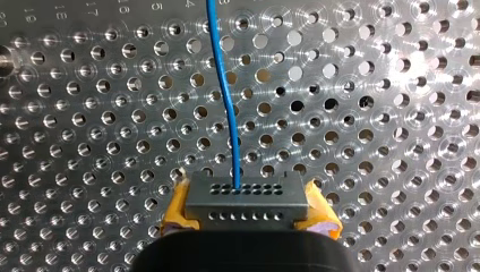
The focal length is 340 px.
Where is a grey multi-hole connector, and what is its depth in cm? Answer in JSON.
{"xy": [264, 206], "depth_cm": 11.6}
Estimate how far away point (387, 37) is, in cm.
19.3
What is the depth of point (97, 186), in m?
0.23
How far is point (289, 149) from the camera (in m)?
0.21
